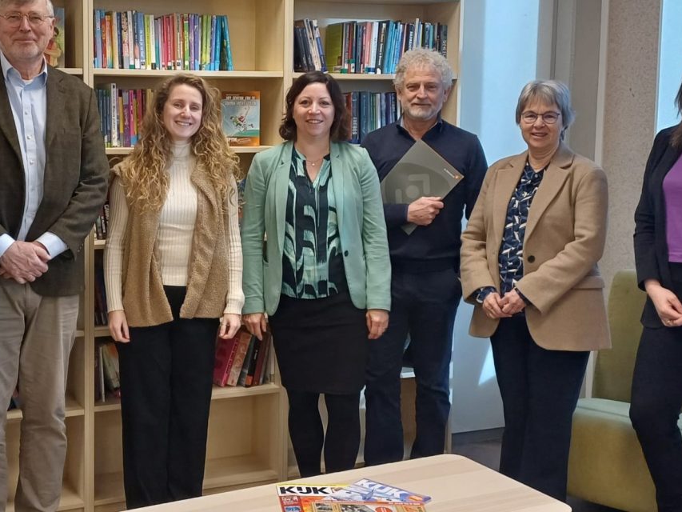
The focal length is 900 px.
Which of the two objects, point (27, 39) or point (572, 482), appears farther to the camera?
point (572, 482)

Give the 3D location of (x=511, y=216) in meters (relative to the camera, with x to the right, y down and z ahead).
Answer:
(0.55, -0.13, 2.95)

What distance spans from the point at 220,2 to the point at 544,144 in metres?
1.47

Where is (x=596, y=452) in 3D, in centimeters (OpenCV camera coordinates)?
(92, 70, 329)

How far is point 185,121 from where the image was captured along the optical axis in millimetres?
2851

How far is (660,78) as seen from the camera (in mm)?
3828

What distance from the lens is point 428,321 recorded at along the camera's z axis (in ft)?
10.3

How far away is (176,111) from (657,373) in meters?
1.73

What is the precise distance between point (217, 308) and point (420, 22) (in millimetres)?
1582

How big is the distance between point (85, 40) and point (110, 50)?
166 mm

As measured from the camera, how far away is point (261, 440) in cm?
378

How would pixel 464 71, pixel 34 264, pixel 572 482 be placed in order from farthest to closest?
pixel 464 71
pixel 572 482
pixel 34 264

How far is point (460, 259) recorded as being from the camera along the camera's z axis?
3060mm

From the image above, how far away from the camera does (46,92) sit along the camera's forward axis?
8.95ft

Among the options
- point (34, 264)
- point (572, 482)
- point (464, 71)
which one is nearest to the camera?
point (34, 264)

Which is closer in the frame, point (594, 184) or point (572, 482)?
point (594, 184)

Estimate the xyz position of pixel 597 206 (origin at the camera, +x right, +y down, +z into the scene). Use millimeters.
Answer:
(798, -153, 2858)

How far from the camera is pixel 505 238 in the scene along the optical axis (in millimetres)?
2967

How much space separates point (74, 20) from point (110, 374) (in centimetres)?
129

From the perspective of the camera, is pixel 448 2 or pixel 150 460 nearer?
pixel 150 460

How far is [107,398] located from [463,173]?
5.06 feet

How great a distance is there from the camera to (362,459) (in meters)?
3.84

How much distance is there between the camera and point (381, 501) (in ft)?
7.13
